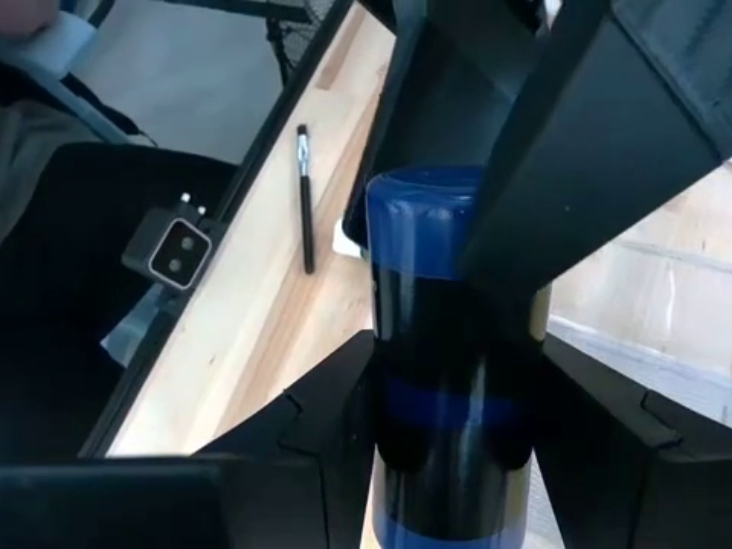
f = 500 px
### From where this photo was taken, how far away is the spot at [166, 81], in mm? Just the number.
1844

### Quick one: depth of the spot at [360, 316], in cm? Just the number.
34.9

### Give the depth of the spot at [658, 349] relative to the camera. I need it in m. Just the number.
0.287

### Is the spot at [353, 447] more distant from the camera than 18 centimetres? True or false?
False.

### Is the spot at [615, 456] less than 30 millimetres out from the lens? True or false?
False.

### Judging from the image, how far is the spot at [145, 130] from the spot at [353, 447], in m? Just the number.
1.931

